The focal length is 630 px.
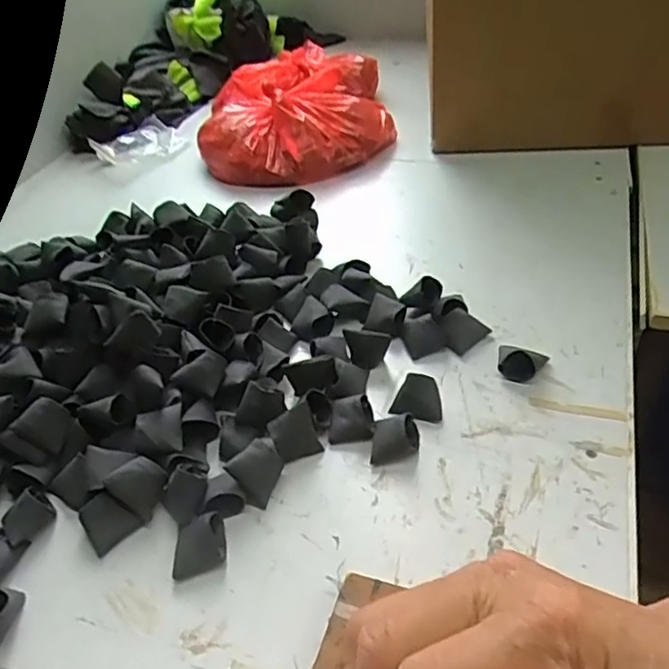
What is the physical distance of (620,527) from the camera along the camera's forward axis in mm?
444

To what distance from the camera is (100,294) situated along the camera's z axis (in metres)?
0.590

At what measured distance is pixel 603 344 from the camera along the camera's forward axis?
584 millimetres

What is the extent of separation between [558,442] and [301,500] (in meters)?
0.211

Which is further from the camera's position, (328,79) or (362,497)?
(328,79)

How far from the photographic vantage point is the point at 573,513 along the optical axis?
1.496 feet

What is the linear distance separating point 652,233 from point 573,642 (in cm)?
64.4

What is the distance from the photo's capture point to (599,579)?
1.371ft

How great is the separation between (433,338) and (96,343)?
12.42 inches

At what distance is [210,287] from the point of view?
0.642m

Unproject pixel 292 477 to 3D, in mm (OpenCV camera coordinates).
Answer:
(-34, 115, 503)

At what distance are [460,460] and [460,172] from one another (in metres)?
0.499

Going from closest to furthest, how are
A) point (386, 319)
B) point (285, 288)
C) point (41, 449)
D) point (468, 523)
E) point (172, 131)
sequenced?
point (468, 523), point (41, 449), point (386, 319), point (285, 288), point (172, 131)

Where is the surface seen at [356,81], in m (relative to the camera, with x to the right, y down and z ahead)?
(0.038, -0.424, 1.056)

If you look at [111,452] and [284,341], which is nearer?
[111,452]

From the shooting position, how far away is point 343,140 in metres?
0.892

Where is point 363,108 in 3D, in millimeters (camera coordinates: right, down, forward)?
(42, -331, 920)

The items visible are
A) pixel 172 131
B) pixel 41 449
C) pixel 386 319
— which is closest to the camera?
pixel 41 449

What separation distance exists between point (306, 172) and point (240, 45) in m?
0.490

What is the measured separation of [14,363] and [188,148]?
542 millimetres

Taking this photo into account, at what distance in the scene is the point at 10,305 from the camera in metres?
0.644

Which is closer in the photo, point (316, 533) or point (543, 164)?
point (316, 533)

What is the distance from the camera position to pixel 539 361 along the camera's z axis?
573 mm
